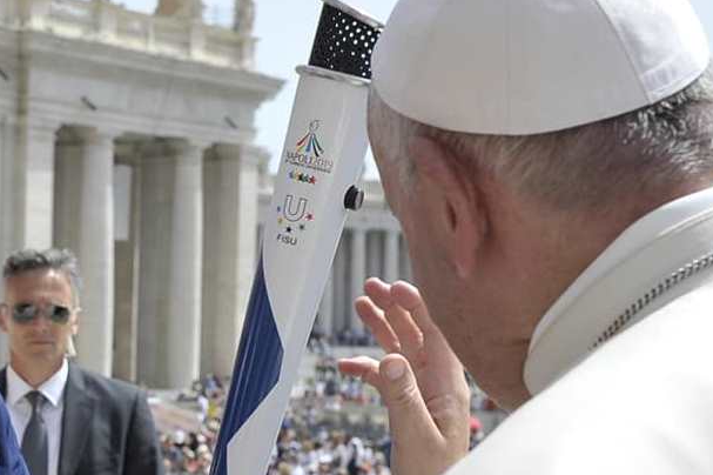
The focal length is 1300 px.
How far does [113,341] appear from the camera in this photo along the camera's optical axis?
45743 mm

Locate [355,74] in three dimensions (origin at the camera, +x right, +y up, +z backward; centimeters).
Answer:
(0, 32, -254)

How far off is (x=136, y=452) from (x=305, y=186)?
10.9 ft

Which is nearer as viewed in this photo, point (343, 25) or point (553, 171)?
point (553, 171)

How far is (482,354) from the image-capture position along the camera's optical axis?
1.62 meters

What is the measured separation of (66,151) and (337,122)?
40.4 meters

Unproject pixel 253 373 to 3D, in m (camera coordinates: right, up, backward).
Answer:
(-0.21, -0.28, -2.66)

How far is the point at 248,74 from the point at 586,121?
144ft

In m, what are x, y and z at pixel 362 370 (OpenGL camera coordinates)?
(0.01, -0.27, -2.65)

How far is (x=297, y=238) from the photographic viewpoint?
2.59 m

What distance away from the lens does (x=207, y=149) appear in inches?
1800

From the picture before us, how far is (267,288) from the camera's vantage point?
263 centimetres

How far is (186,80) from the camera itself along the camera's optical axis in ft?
141

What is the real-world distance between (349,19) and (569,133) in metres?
1.13

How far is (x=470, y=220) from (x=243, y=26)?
45829mm

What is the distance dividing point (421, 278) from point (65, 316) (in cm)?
452

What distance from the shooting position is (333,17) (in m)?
2.52

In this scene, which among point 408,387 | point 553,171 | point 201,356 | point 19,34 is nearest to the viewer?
point 553,171

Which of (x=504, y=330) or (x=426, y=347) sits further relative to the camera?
(x=426, y=347)

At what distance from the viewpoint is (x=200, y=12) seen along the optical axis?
44.8 m

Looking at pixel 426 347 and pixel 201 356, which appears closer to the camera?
pixel 426 347

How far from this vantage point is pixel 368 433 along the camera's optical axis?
37438mm

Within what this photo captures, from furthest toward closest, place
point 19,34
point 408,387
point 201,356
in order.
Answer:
point 201,356 > point 19,34 > point 408,387
